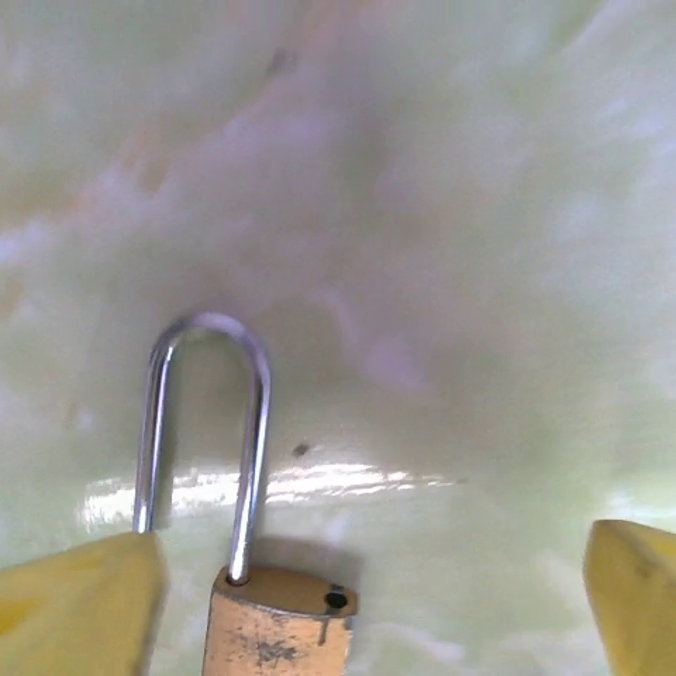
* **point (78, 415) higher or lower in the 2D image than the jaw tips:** higher
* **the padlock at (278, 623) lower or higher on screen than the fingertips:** lower
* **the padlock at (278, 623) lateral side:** left
